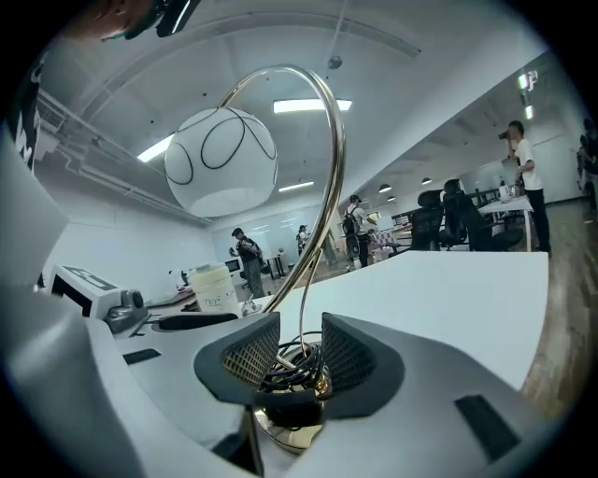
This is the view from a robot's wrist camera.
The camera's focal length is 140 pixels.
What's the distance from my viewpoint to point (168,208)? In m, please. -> Approx. 2.76 m
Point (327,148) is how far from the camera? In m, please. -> Approx. 3.86 m
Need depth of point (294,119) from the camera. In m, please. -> Approx. 2.52 m
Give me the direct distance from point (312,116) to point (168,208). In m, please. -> Approx. 4.08 m
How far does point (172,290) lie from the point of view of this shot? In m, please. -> Approx. 1.07 m
